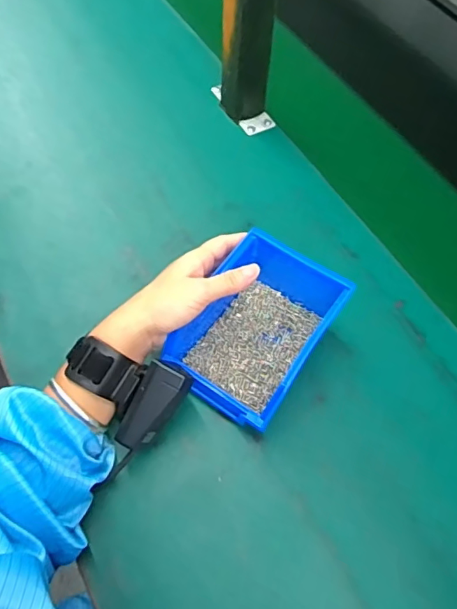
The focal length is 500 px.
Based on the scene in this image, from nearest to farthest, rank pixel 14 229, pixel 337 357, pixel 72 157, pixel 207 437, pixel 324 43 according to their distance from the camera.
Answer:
pixel 207 437
pixel 337 357
pixel 14 229
pixel 72 157
pixel 324 43

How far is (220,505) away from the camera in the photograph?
0.397 m

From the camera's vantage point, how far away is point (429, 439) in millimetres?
432

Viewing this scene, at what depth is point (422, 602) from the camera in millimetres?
381

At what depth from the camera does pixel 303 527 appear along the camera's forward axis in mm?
395

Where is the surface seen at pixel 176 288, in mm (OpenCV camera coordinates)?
(-40, -12, 386)

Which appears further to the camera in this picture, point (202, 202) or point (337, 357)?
point (202, 202)

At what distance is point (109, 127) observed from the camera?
59.7cm

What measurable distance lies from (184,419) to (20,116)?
1.407 feet

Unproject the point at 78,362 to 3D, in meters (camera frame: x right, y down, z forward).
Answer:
(-0.112, 0.043, 0.375)

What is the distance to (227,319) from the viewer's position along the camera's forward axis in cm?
46.6

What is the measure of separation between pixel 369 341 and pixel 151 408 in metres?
0.219

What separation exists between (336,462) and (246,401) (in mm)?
92

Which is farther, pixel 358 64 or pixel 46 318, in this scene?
pixel 358 64

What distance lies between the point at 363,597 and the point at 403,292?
0.271 meters

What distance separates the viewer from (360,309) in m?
0.488

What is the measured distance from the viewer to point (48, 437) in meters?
0.364

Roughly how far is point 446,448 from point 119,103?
53.5cm

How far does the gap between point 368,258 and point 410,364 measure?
4.61 inches

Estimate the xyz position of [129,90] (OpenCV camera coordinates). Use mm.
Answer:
(-128, -276, 637)

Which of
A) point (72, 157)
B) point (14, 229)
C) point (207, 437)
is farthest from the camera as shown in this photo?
point (72, 157)

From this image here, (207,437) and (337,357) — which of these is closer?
(207,437)

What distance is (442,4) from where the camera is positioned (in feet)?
2.463
